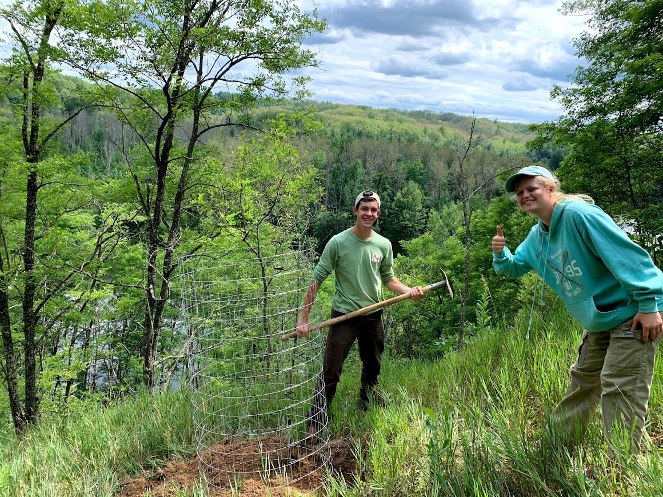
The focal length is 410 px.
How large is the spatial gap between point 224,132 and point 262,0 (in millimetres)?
39671

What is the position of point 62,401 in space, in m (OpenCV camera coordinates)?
(-7.88, 4.48, 11.91)

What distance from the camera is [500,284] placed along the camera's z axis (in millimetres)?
16531

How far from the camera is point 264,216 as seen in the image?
7.39m

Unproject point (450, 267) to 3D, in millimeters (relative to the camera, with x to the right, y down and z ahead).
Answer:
(5430, 877, 18625)

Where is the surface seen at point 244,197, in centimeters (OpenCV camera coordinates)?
(-161, -95, 757)

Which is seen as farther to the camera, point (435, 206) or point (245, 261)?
point (435, 206)

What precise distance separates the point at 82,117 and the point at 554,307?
53674 millimetres

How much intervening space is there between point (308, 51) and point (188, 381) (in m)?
6.24

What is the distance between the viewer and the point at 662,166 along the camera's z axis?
9.11 m

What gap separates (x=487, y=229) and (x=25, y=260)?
50.8 ft

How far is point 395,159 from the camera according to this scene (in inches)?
2437

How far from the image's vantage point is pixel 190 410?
3.78 metres

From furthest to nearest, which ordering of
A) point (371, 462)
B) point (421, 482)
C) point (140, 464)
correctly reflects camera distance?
1. point (140, 464)
2. point (371, 462)
3. point (421, 482)

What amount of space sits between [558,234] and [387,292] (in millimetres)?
14681

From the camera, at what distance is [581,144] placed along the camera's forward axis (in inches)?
401

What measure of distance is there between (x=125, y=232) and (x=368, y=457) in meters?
10.1

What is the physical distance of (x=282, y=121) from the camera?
25.5ft

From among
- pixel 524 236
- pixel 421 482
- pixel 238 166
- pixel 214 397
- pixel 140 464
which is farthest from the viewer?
pixel 524 236

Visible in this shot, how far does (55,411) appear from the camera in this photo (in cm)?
1020

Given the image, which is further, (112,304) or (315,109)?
(112,304)

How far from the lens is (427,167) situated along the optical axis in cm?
6056

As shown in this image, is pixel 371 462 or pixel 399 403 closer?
pixel 371 462
